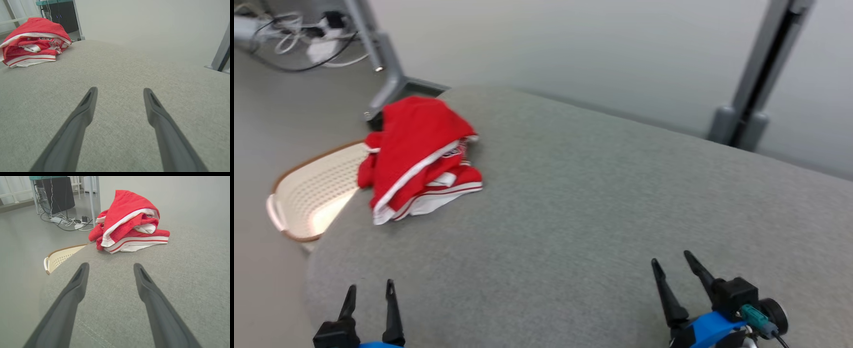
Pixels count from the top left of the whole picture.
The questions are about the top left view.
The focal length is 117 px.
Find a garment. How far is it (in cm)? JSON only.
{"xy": [31, 41], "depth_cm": 32.4}
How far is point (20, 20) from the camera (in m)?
2.02
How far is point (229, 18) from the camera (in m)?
0.42
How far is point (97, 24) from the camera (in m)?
0.86
